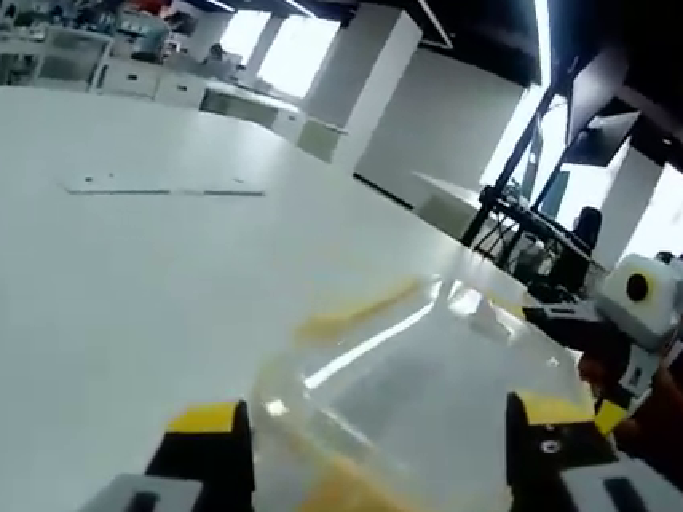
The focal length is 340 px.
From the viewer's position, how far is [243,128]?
0.943 meters

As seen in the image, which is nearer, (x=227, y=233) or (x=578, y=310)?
(x=578, y=310)

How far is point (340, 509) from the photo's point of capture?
0.420 ft

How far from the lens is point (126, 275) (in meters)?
0.211

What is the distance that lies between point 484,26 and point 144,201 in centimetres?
465.2

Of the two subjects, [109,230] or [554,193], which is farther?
[554,193]

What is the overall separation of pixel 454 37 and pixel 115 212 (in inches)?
212.47

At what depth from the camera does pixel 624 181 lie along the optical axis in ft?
11.811

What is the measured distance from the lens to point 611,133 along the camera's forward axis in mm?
1159

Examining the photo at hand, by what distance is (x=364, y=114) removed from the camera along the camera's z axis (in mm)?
4468

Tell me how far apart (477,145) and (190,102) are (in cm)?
408.4

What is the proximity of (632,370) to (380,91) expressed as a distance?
4933 mm

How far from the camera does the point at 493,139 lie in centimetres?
449.9

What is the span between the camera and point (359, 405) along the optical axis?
0.197 m

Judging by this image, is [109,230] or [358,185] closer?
[109,230]

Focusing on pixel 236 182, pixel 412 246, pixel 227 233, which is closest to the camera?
pixel 227 233

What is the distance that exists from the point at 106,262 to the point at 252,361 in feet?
0.444

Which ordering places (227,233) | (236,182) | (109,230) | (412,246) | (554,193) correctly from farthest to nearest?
1. (554,193)
2. (412,246)
3. (236,182)
4. (227,233)
5. (109,230)

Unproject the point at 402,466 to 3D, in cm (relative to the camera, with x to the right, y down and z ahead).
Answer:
(3.2, 11.8, 16.1)

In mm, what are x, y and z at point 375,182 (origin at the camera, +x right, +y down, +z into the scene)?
(558, -1213, 5490)

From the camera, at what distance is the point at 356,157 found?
4.896m

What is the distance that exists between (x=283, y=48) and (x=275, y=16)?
99.1cm

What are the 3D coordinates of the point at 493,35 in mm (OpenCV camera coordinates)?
(1967, -2957, 3479)
